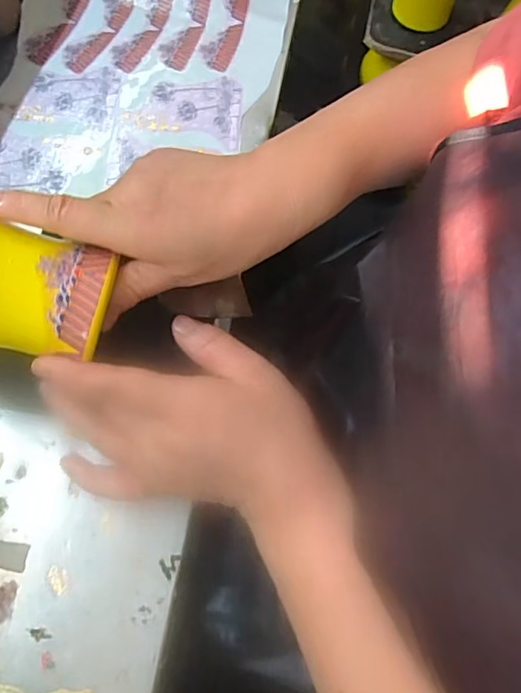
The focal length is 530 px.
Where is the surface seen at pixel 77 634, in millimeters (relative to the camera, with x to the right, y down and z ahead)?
(-112, 166, 356)

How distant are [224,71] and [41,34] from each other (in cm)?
19.2

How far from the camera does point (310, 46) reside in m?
1.04

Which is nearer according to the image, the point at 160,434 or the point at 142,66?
the point at 160,434

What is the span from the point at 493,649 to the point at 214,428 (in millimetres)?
141

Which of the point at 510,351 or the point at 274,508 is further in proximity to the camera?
the point at 274,508

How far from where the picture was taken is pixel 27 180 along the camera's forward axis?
0.42 meters

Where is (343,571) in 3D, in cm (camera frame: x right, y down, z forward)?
(4.0, 10.7, 30.0)

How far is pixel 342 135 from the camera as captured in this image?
30.9cm

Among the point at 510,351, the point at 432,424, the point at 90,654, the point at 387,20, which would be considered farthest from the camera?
the point at 387,20

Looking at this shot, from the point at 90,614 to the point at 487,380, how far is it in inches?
10.94

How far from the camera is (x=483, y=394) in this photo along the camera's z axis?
0.740ft

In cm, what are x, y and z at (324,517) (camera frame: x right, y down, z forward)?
(3.1, 8.3, 30.0)

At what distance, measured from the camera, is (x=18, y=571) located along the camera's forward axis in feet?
1.18

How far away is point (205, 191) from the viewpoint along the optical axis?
271 millimetres

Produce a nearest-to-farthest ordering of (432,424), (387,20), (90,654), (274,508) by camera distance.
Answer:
(432,424) → (274,508) → (90,654) → (387,20)

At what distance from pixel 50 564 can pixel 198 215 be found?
0.25m

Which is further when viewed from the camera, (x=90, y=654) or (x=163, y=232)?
(x=90, y=654)

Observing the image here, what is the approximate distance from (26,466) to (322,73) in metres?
0.96

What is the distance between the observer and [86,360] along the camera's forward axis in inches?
10.95

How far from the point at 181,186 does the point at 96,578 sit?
253 millimetres

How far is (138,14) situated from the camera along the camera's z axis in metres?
0.48

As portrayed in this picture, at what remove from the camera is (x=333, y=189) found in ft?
1.00
